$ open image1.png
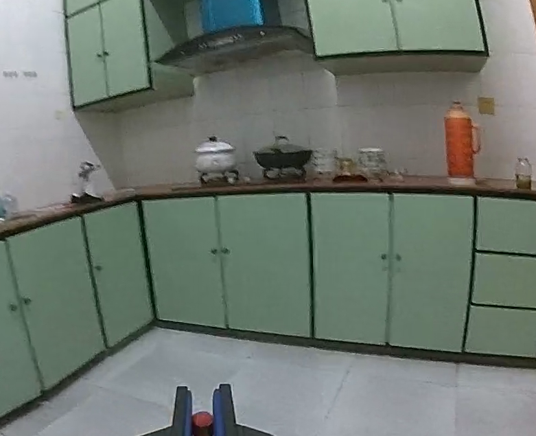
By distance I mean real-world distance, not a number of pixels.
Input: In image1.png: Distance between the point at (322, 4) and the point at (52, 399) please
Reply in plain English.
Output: roughly 216 cm
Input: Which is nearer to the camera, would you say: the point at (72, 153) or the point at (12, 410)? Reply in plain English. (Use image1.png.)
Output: Should be the point at (12, 410).
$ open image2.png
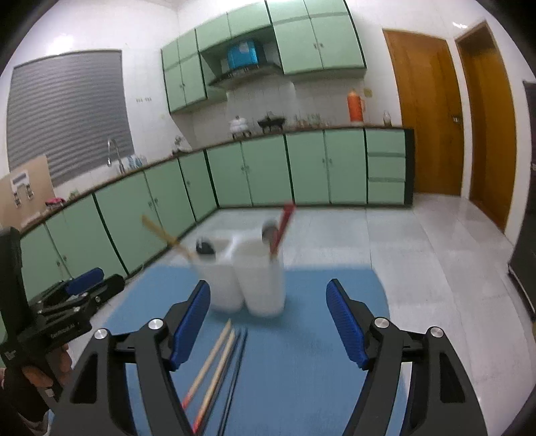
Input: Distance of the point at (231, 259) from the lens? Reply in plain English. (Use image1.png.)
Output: Its depth is about 209 cm.
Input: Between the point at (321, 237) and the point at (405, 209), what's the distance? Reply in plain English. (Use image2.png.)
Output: About 99 cm apart.
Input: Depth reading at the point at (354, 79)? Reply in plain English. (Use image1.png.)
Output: The depth is 224 cm.
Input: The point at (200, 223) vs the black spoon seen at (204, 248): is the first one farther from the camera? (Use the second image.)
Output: yes
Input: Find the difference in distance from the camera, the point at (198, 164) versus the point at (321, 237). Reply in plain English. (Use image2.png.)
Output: It's 56 cm farther away.
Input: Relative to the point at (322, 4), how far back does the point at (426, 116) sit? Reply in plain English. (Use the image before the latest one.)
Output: Something like 35 cm.
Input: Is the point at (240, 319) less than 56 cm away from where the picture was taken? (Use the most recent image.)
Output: yes
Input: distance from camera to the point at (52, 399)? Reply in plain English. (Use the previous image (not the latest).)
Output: That's 155 cm.
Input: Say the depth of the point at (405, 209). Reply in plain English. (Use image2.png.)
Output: It's 167 cm away.
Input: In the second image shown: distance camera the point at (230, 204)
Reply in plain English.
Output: Somewhere near 238 cm.
